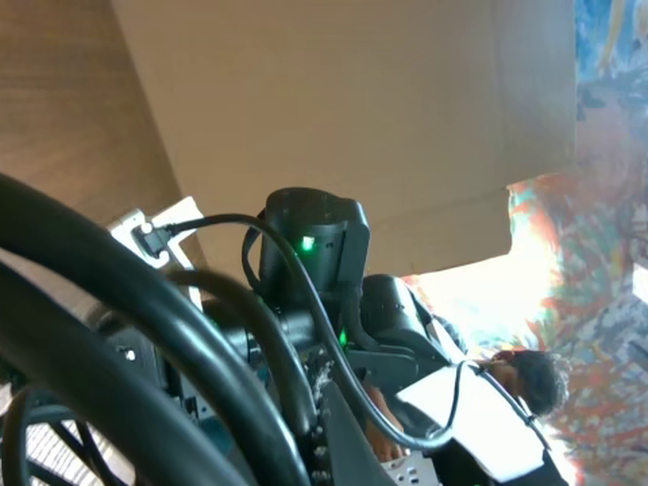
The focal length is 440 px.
The surface at (452,211) from the surface at (99,68), distance?
approximately 71.0cm
What's the distance to the surface at (99,68) from the camera position?
approximately 66.1cm
How far from the camera would you say the surface at (34,367) is?
approximately 5.7cm
